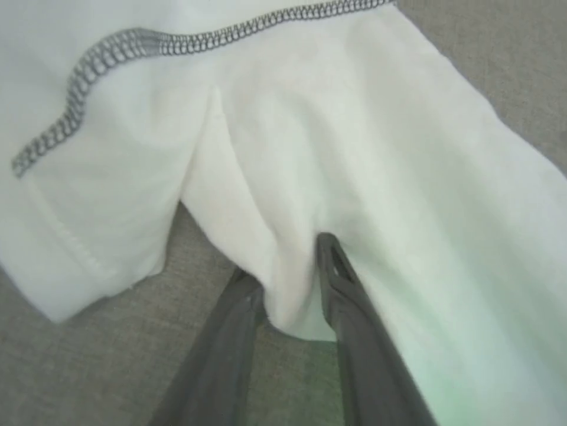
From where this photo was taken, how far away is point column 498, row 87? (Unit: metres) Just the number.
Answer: 0.121
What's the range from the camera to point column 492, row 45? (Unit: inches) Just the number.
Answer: 5.1
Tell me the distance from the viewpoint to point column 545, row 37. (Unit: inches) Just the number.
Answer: 5.3
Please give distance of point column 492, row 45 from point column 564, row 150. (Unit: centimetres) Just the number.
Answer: 5.6
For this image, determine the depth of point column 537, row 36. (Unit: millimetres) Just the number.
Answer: 135
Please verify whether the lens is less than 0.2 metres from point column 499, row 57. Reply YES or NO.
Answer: YES.
